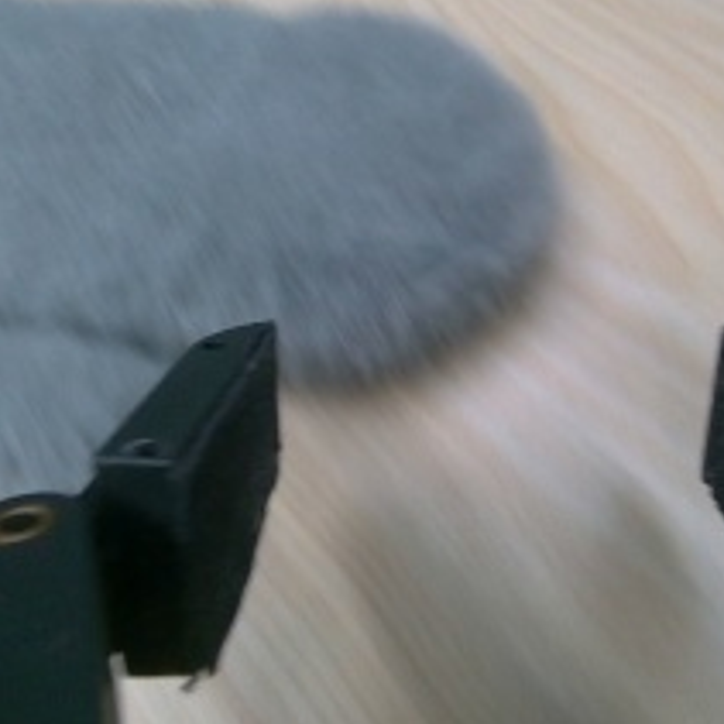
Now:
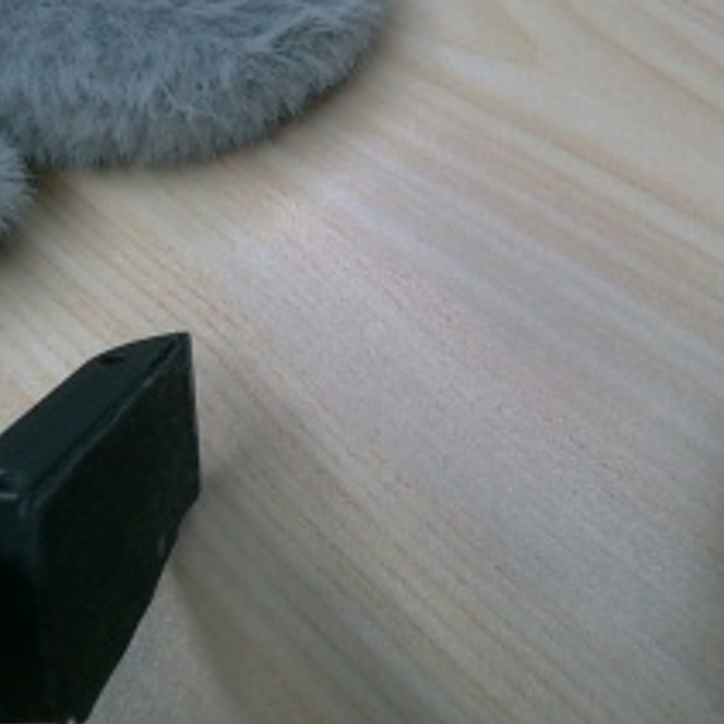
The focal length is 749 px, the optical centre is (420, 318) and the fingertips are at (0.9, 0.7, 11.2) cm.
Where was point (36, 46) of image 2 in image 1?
[221, 286]
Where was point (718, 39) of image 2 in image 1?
out of view
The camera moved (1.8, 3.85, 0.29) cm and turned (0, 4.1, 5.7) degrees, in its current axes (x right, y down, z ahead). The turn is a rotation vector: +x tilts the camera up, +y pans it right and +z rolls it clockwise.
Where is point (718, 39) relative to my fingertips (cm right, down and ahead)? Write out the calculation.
In image 1: out of view, so can't triangulate
Estimated depth: about 14.6 cm
Right of the camera = (x - centre x) * depth / focal length = (718 - 420) * 14.6 / 749 = 5.8 cm
Down from the camera = (y - centre y) * depth / focal length = (39 - 318) * 14.6 / 749 = -5.4 cm
Offset = (right, down, depth) - fingertips = (5.8, -5.4, 14.6) - (0.9, 0.7, 11.2) = (4.9, -6.1, 3.4) cm
If I closed now, would that point be between the fingertips? no
